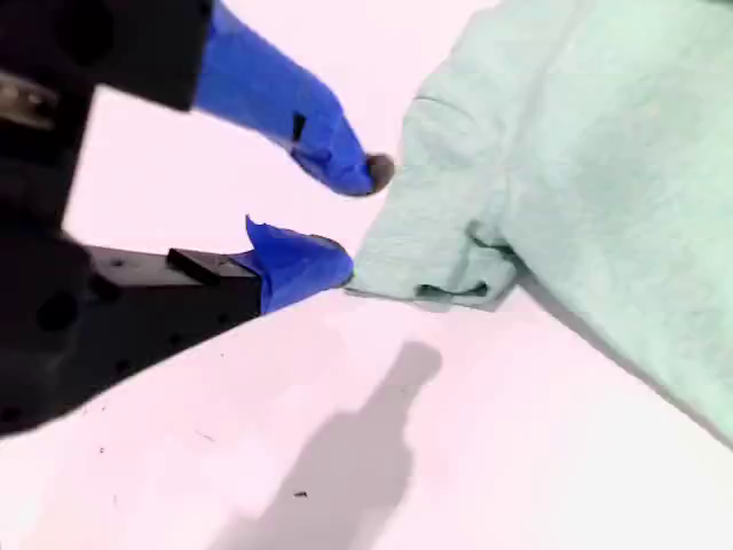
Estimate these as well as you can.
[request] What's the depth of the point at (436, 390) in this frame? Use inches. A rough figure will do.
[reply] 7
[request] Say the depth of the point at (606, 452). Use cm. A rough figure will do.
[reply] 13
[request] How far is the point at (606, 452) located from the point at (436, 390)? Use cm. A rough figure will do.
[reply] 5
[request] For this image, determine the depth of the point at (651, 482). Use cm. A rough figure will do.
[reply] 12
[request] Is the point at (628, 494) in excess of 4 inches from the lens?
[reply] yes
